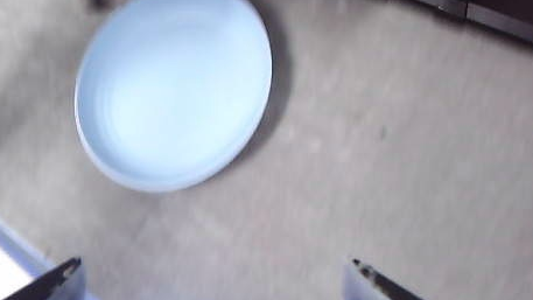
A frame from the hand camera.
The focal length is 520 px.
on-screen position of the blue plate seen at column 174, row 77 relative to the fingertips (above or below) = above
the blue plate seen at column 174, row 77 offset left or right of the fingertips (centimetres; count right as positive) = -4.7
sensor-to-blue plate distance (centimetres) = 51.2
